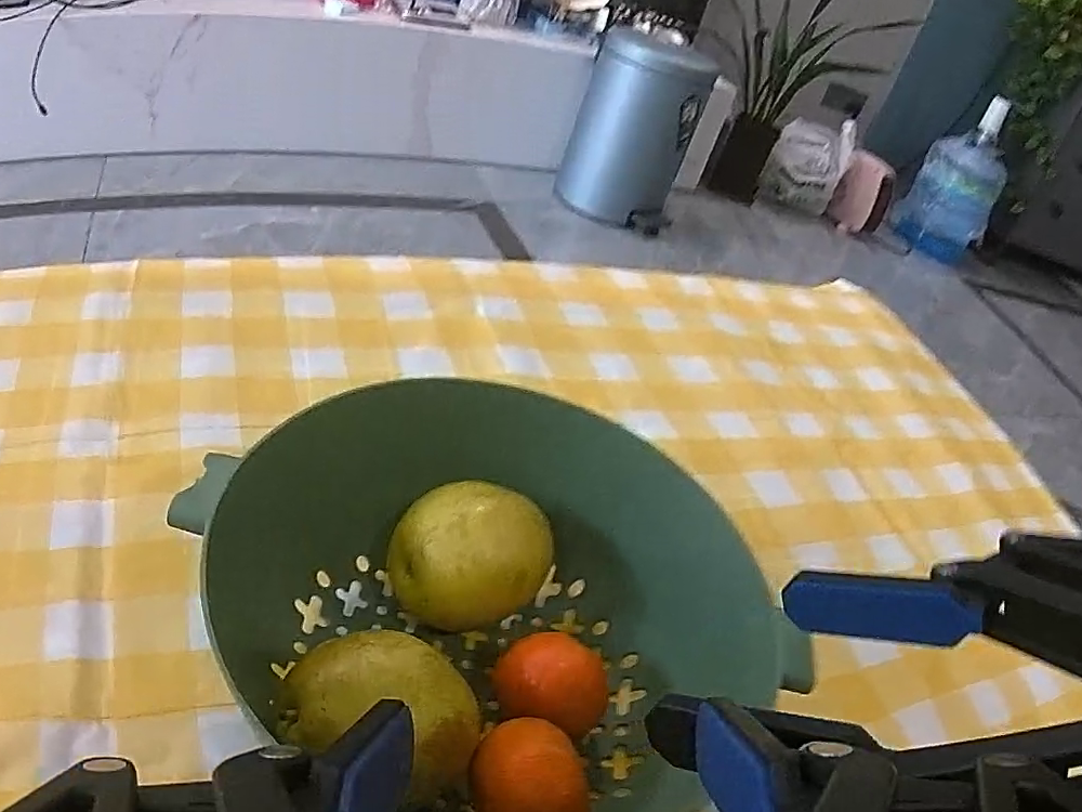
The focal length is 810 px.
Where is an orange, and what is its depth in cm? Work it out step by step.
Pixel: (529, 775)
Edge pixels: (471, 792), (586, 776)
Span in the image = sqrt((586 - 471)^2 + (792 - 776)^2) = 116 px
True span: about 3.9 cm
Distance = focal length * true span / span in the image = 810 * 3.9 / 116 = 27.2 cm
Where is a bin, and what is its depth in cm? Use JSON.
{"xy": [649, 87], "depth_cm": 142.0}
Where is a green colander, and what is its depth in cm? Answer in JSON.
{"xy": [656, 579], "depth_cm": 33.4}
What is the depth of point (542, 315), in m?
0.523
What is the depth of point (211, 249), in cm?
117.8
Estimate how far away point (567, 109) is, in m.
1.611
